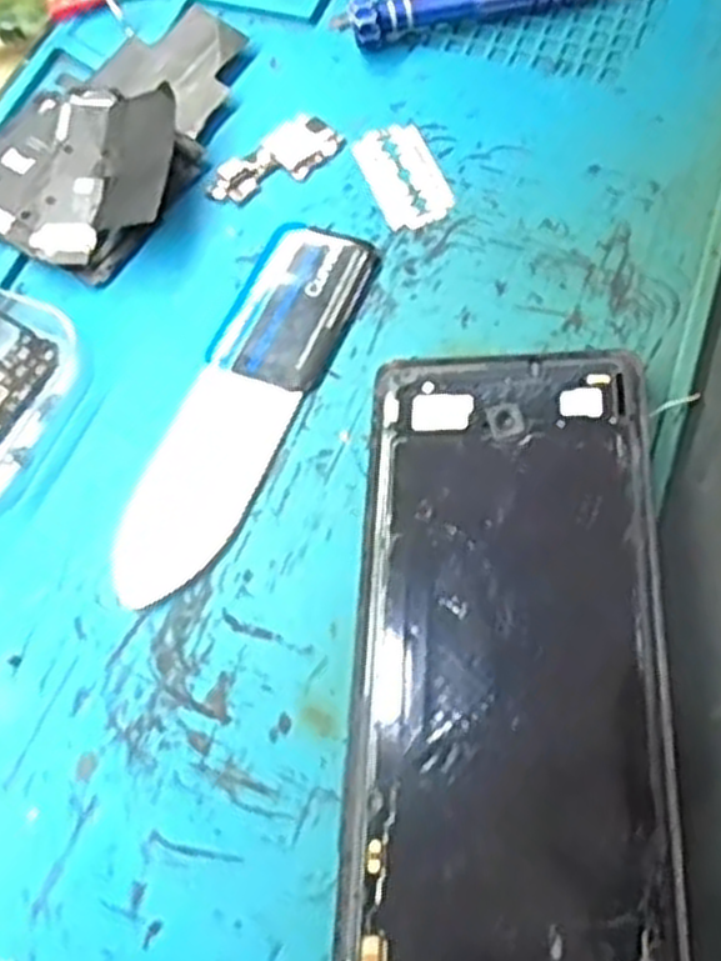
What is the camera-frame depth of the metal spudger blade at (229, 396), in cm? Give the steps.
Edge pixels: (336, 233), (129, 611)
Actual size across the view ≈ 12.2 cm
Apparent size = √((336 − 129)² + (611 − 233)²) = 431 px
Focal length ≈ 1000 px
Depth = focal length × actual size ÷ apparent size = 1000 × 12.2 ÷ 431 = 28.3 cm
